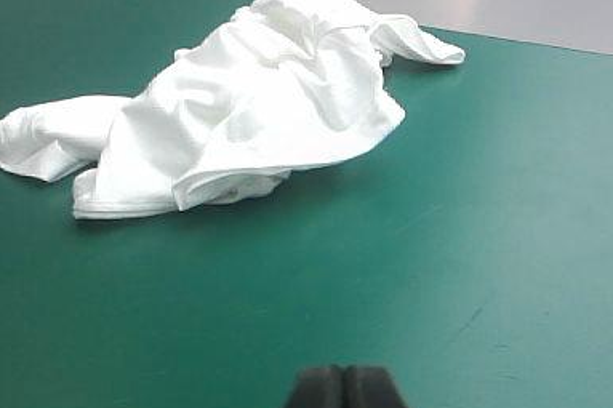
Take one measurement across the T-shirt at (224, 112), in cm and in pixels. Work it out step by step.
True span ≈ 11.0 cm
Edges: (194, 47), (263, 194)
Apparent span = sqrt((263 - 194)^2 + (194 - 47)^2) = 162 px
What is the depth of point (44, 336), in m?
0.39
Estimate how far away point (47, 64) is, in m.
0.67
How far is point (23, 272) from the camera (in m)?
0.44
